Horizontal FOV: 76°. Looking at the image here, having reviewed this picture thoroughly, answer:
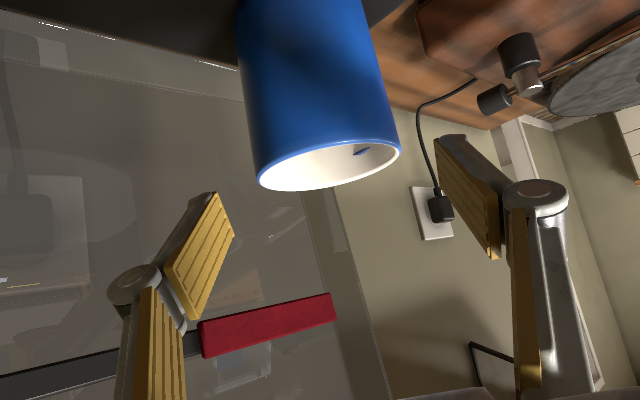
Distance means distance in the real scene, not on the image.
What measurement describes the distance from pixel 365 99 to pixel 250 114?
0.195ft

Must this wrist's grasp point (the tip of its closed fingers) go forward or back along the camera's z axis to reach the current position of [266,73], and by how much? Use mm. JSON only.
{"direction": "forward", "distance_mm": 25}

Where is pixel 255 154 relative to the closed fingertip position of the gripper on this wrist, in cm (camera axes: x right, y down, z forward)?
(-3.6, -2.4, 3.3)

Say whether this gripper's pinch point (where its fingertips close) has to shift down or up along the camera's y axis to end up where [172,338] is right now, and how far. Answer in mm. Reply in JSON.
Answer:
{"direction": "down", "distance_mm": 41}

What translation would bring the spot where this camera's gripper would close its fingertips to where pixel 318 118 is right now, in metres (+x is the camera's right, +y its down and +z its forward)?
(-0.004, -0.038, 0.012)

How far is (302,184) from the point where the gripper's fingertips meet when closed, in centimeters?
8.2

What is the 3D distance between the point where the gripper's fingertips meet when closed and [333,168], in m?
0.09

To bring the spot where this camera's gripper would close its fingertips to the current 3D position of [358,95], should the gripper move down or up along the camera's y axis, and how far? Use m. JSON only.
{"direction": "up", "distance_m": 0.050}

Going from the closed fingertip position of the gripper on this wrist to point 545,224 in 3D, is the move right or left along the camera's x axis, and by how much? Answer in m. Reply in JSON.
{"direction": "right", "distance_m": 0.059}

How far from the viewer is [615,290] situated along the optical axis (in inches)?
137.16

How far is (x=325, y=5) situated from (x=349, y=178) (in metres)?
0.10

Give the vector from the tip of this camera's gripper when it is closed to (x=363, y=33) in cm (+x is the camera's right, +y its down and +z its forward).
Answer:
(1.9, -8.7, 3.7)

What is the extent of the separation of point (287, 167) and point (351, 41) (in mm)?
84

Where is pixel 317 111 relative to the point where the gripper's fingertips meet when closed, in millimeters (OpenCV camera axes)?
(-5, -41, 12)

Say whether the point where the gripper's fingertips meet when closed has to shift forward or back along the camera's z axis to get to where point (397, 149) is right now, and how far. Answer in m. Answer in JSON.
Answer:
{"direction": "forward", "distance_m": 0.035}

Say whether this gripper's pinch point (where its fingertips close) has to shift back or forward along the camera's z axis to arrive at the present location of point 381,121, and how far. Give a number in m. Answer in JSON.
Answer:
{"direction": "forward", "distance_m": 0.022}

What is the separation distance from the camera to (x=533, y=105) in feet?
2.49

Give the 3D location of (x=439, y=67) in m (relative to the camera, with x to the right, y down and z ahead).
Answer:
(0.158, -0.175, 0.535)

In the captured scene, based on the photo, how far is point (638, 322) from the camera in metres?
3.37

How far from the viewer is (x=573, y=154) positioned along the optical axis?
12.171ft
